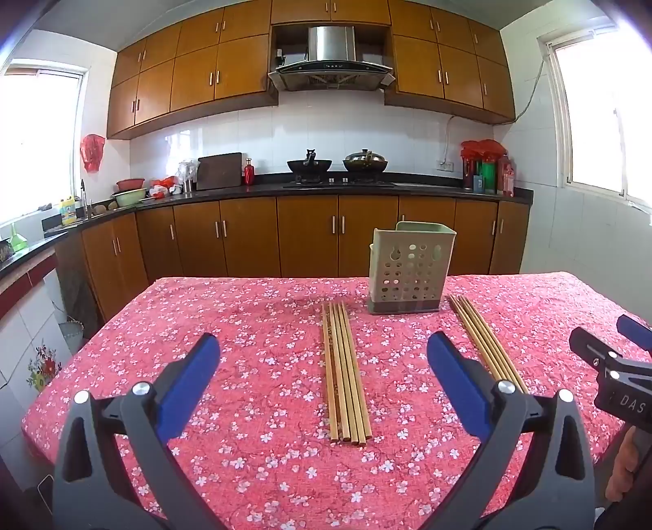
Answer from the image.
Is the perforated holder seen at <410, 271> in excess of 0.3 m from the lens? Write 1 for yes and 0 for no.
1

Give me the range from the camera to the spot at <258, 139>.
1.88 m

What's the distance to the floral tablecloth seen at <253, 469> from the camera position?
0.16 m

Range to the spot at <242, 128>?
1.84 m

